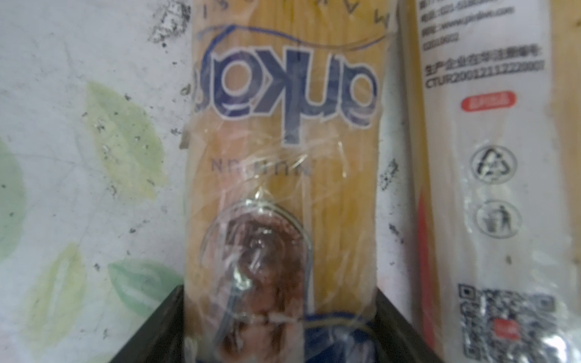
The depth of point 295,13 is 6 cm.
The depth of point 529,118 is 8 cm.
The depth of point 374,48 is 7 cm.
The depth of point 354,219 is 7 cm.
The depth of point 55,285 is 9 cm.
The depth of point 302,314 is 7 cm.
